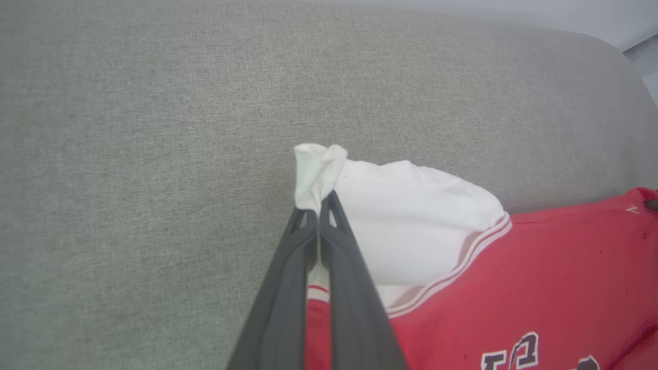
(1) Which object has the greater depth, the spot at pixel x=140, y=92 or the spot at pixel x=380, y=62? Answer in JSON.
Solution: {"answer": "spot at pixel x=380, y=62"}
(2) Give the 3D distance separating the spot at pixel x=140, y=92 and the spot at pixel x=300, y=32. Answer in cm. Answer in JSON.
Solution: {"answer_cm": 14.6}
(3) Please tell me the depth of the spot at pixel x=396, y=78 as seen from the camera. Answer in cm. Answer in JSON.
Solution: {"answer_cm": 24.1}
